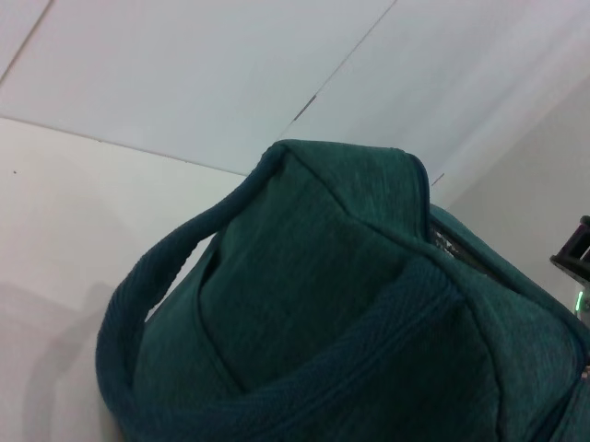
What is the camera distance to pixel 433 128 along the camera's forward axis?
1118 mm

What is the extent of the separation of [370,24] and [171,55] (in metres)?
0.28

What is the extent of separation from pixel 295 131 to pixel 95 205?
0.37 m

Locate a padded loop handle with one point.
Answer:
(158,286)

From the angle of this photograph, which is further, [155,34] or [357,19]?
[357,19]

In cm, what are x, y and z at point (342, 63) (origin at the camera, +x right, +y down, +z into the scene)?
(6.7, -20.4, 71.4)

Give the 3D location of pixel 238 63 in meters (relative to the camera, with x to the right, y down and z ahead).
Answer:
(-0.053, -0.168, 0.587)

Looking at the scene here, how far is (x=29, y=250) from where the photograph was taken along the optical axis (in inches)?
14.46

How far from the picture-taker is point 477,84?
108.8cm

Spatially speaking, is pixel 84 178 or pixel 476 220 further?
pixel 476 220

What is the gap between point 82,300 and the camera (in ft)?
1.21

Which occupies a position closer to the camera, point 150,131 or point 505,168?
point 150,131

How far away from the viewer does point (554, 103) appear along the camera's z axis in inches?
63.81

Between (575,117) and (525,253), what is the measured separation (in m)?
0.42

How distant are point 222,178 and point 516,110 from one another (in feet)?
3.21

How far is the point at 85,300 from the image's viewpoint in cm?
37.0

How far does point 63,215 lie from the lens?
0.42 meters

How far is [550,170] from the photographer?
5.532 ft
